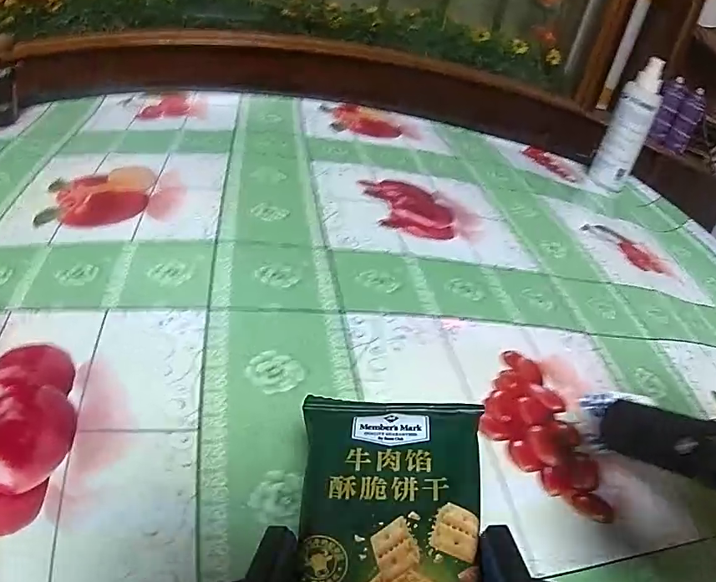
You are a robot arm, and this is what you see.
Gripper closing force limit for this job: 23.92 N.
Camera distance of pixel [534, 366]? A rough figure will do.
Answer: 236 mm
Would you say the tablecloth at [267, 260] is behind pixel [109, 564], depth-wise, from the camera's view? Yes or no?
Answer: yes
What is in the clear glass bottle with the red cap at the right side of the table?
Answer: The bottle there is white, with a white top.
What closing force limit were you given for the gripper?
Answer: 23.92 N
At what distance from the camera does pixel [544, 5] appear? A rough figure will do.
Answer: 1187 mm
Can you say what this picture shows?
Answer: A gripper's view of a snack packet in front of you on a table with a fruit-patterned cloth, with bottles farther back.
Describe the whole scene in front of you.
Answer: You are facing a table covered with a checked cloth printed with fruit, with a packet of crackers between the dark tips at the bottom edge. A dark object with a rounded end reaches in from the right, and a white bottle stands toward the back. Behind the table are a brown wooden edge, some greenery with yellow flowers, and purple bottles.
